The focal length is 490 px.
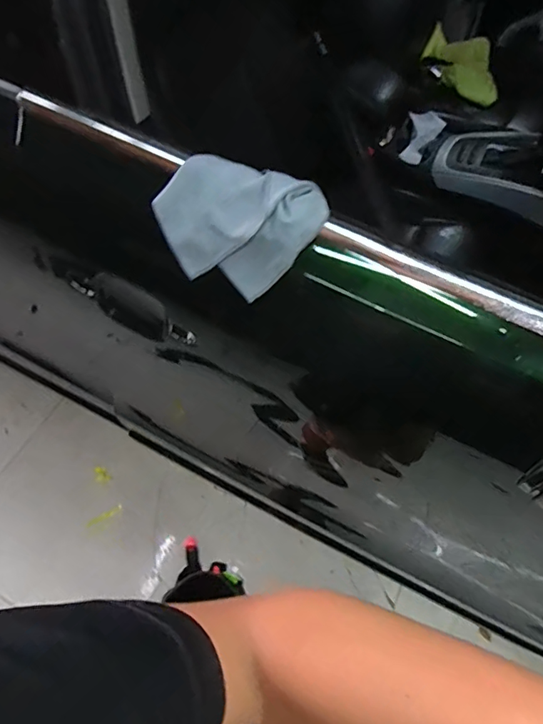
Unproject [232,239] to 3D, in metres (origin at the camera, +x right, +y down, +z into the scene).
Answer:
(-0.043, -0.133, 0.530)

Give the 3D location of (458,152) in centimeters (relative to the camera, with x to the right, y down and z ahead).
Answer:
(47.1, -52.9, 122.6)

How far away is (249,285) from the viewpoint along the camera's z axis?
54.6 centimetres

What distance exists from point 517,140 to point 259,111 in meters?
0.684

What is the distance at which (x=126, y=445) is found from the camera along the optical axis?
1.510 m

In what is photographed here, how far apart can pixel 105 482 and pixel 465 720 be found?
1.446 m

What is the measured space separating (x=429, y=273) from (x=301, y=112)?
1180 mm

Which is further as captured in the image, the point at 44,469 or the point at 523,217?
the point at 44,469

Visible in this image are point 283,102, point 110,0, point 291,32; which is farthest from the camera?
point 283,102

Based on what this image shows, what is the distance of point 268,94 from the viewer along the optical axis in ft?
4.415

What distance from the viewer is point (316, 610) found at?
0.249 meters

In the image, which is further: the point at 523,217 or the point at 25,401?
the point at 25,401

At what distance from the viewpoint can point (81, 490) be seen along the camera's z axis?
58.49 inches

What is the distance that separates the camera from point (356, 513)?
104.7 centimetres

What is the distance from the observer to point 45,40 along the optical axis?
44.91 inches

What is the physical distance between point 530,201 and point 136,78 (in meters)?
0.902

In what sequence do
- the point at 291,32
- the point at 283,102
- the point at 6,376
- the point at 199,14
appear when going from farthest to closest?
the point at 6,376, the point at 283,102, the point at 291,32, the point at 199,14

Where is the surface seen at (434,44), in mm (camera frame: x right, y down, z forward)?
(541, -1055, 1614)

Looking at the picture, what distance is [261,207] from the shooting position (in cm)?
51.2

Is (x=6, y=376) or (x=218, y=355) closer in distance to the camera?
(x=218, y=355)

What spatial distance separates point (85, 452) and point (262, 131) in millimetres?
1116

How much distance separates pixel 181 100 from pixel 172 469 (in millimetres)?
1018

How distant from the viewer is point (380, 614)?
0.780 ft
